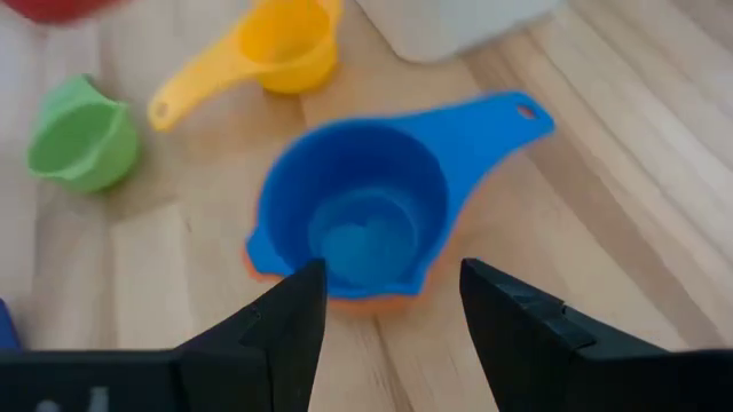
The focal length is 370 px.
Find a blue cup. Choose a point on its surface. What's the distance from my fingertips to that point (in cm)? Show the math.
Where the fingertips would meet: at (399, 272), depth ≈ 10.9 cm
Blue cup: at (356, 218), depth ≈ 20.5 cm
Ahead = object depth - fingertip depth = 20.5 - 10.9 = 9.6 cm
Right of the fingertips ≈ -1.4 cm
Down from the fingertips ≈ -1.4 cm
Total distance = √(ahead² + right² + down²) = √(9.6² + (-1.4)² + (-1.4)²) = 9.8 cm
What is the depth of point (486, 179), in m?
0.21
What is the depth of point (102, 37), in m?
0.32
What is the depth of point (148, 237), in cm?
22.6
